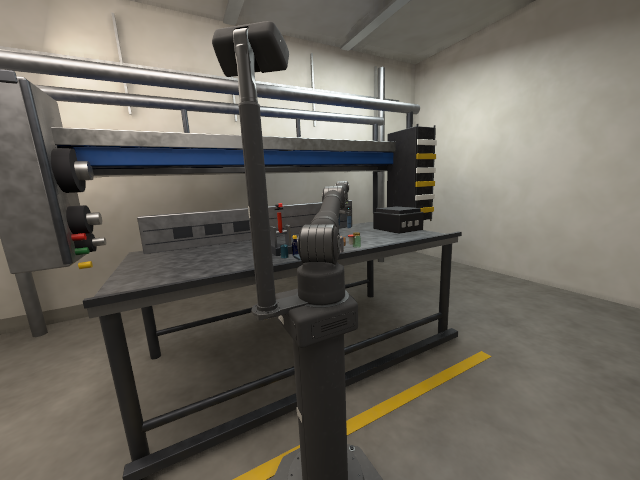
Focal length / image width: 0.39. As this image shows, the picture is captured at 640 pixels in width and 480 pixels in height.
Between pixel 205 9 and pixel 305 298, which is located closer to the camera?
pixel 305 298

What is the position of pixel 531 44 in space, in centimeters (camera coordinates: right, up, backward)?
(222.4, 205.6, -281.6)

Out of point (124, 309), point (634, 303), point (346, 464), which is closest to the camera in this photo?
point (346, 464)

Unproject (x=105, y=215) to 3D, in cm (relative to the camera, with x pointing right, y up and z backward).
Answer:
(-212.1, 24.2, -264.9)

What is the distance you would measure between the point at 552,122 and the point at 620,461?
2905 millimetres

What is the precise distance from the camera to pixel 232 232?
6.616 ft

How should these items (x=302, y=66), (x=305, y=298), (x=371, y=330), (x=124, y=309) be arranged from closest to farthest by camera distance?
(x=305, y=298) < (x=124, y=309) < (x=371, y=330) < (x=302, y=66)

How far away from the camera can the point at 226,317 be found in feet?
7.141

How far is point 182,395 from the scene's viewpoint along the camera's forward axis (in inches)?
63.26

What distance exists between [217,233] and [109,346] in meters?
1.022

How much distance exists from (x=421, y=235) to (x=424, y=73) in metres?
3.274

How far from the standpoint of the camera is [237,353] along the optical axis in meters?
1.992

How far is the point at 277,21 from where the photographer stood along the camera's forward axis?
289.6 cm

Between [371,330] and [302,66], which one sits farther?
[302,66]

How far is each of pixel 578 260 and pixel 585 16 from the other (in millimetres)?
2267

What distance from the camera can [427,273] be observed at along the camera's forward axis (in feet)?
11.549

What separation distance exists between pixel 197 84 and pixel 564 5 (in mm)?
3455

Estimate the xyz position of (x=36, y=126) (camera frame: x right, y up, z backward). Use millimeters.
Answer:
(-1469, 588, -1388)

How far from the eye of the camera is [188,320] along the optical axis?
99.76 inches

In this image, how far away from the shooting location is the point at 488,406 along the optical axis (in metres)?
1.433

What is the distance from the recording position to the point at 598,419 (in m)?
1.329

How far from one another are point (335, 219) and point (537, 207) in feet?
10.273

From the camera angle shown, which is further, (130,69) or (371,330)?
(371,330)
